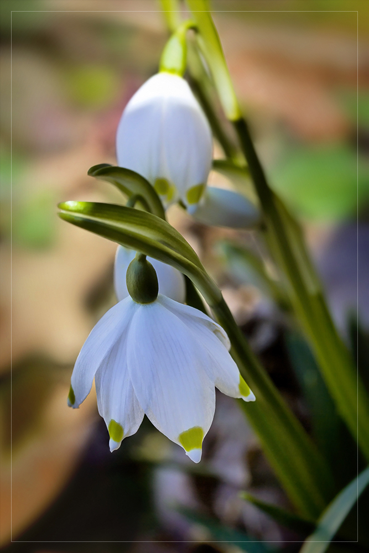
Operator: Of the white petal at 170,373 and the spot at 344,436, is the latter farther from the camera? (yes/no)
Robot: yes
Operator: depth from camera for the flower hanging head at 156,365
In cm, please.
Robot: Roughly 7.4cm from the viewpoint.
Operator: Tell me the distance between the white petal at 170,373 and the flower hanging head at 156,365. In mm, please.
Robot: roughly 2mm
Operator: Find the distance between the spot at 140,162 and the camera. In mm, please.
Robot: 92mm from the camera.
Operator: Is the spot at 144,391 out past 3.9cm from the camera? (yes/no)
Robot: yes
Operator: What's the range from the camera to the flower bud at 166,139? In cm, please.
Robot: It's roughly 9.1cm from the lens.
